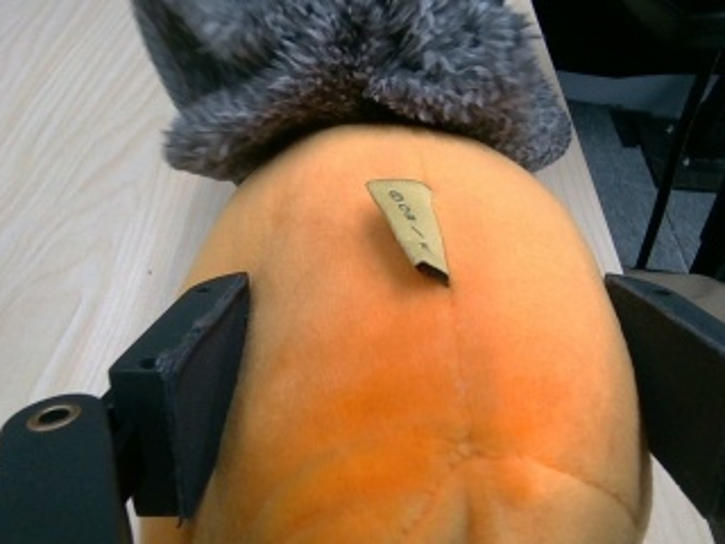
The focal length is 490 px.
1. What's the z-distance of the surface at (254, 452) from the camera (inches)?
Approximately 3 in.
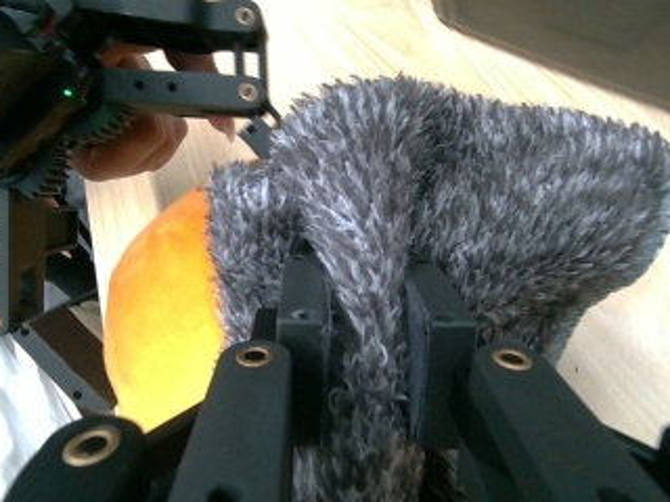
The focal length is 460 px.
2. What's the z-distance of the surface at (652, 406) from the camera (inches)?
Approximately 7 in.
